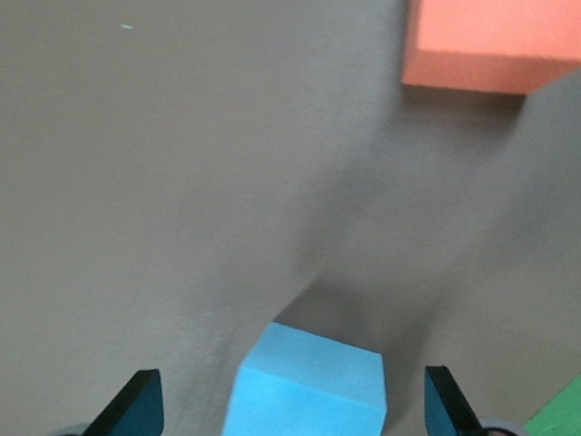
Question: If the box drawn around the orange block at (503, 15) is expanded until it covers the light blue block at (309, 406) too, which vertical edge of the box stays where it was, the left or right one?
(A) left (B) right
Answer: (B) right

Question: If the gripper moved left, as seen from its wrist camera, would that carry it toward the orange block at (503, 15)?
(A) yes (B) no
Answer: (B) no

